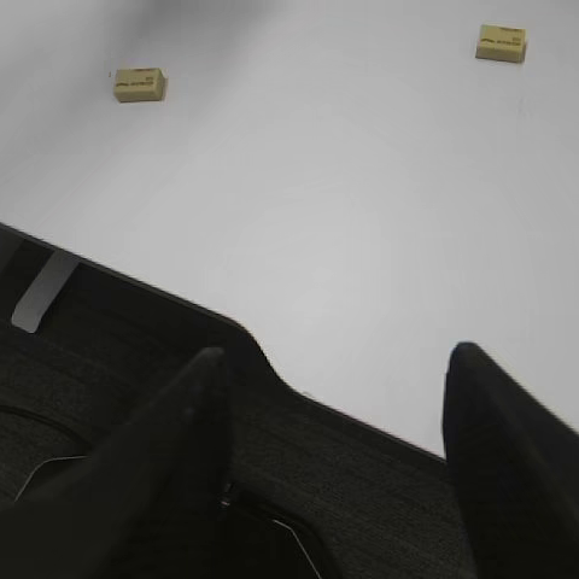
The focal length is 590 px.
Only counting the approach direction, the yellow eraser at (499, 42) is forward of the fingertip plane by 34 cm.
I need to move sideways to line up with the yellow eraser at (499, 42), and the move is 12 cm right.
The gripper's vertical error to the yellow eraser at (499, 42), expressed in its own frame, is 4 cm up.
